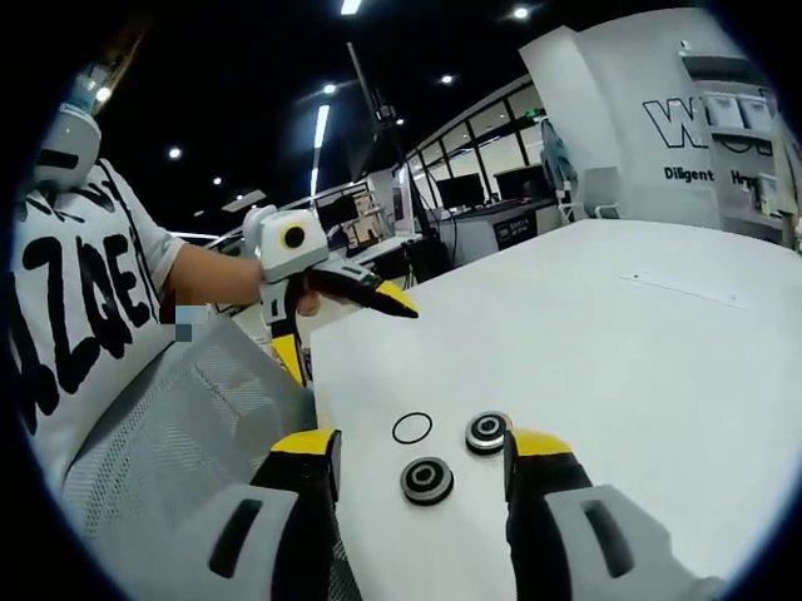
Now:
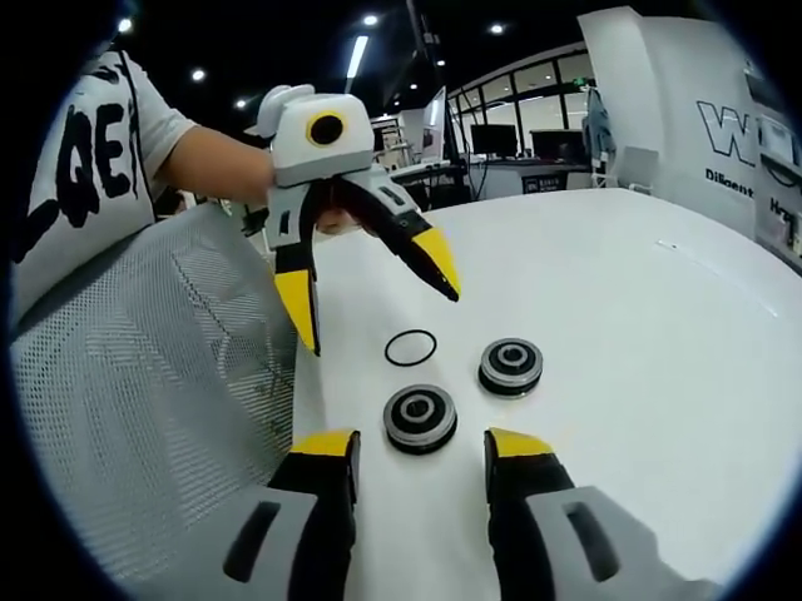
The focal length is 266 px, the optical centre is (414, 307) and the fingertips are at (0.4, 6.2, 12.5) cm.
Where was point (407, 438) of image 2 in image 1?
[419, 495]
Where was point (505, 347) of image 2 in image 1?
[485, 420]
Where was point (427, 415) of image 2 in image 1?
[431, 478]
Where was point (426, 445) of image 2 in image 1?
[433, 498]
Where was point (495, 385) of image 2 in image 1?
[481, 449]
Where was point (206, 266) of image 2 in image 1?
[224, 372]
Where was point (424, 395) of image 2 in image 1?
[427, 464]
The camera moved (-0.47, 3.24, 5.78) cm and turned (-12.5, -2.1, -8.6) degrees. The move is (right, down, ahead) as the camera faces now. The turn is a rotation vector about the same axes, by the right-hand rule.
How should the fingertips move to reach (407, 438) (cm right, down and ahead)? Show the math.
Same point in image 1: (419, 495)
Lens distortion: too large to triangulate
Estimated depth ~ 13.2 cm
Right of the camera ~ -0.3 cm
Down from the camera ~ 7.2 cm
From the fingertips = (right, down, depth) - fingertips = (-0.3, 7.2, 13.2) - (0.4, 6.2, 12.5) = (-0.7, 1.0, 0.7) cm
Between the fingers? maybe
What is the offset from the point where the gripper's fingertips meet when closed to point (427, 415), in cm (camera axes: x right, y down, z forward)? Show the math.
Same point in image 1: (431, 478)
Lens distortion: too large to triangulate
Estimated depth ~ 14.0 cm
Right of the camera ~ 0.8 cm
Down from the camera ~ 6.0 cm
From the fingertips = (right, down, depth) - fingertips = (0.8, 6.0, 14.0) - (0.4, 6.2, 12.5) = (0.4, -0.2, 1.5) cm
Between the fingers? maybe
